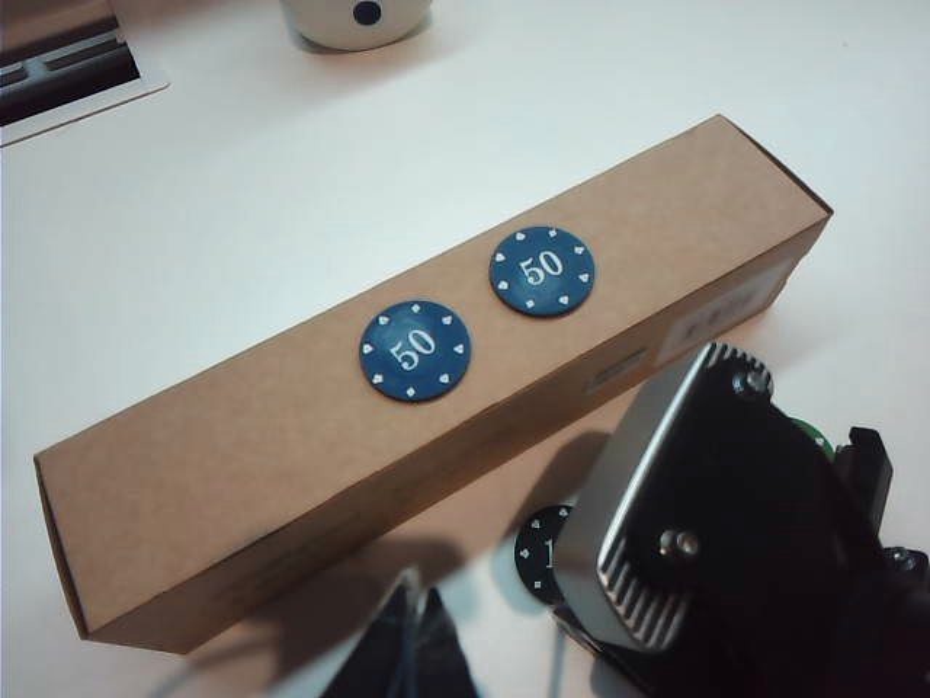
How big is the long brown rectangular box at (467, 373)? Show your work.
Real size ≈ 29.1 cm
Edge pixels: (61, 577), (816, 199)
Size in the image = √((816 − 61)² + (577 − 199)²) = 844 px
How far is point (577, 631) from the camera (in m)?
0.244
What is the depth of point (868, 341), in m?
0.304
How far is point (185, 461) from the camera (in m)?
0.213
